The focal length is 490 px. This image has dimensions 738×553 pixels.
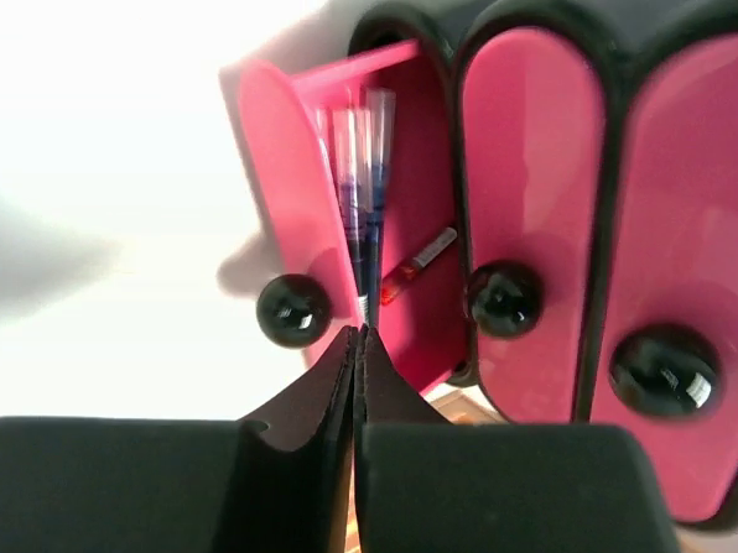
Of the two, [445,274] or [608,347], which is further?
[445,274]

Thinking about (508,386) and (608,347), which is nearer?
(608,347)

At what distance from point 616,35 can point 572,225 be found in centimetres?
5.5

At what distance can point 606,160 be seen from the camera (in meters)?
0.135

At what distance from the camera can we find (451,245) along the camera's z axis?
26.3 centimetres

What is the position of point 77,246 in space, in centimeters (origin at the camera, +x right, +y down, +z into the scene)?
(-9.9, -1.0, 16.6)

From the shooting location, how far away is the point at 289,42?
0.620 feet

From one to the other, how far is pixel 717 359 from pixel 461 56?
120 mm

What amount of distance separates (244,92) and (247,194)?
46 millimetres

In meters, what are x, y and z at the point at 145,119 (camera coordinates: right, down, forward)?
(-0.076, -0.053, 0.166)

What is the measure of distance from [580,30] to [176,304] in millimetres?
169

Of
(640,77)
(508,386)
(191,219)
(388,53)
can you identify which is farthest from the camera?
(508,386)

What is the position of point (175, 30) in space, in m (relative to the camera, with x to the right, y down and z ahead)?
(-0.064, -0.082, 0.162)

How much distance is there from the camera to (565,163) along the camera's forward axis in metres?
0.146

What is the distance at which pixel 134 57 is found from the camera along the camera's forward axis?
6.19 inches

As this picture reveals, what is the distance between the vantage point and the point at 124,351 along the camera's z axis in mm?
189

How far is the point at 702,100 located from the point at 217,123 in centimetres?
15.3

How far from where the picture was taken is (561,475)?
0.031 m

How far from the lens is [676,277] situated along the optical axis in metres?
0.136

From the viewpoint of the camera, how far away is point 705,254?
127mm

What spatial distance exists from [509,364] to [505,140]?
10.4cm

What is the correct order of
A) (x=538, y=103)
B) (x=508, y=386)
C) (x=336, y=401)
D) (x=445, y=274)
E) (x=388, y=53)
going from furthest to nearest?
(x=445, y=274) > (x=508, y=386) > (x=388, y=53) > (x=538, y=103) > (x=336, y=401)

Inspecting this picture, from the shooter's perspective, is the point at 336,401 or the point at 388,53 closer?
the point at 336,401
